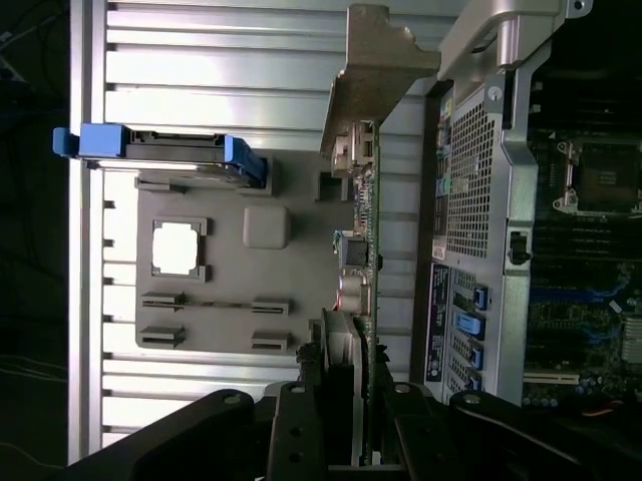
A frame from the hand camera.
(1) Along the viewing direction, how far away is point x=144, y=408? Measure in centimetres. Format: JSON
Solution: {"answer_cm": 41.6}
(2) Along the viewing direction, how far away is the silver metal bracket at x=376, y=69? Measure in centimetres. Format: JSON
Solution: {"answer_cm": 9.9}
(3) Along the viewing direction, how far away is the gpu at x=359, y=250? Measure in centimetres. Format: JSON
Solution: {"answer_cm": 14.0}
(4) Along the viewing direction, how far away is point x=81, y=208? Measure in centimetres. Format: JSON
Solution: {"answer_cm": 40.4}
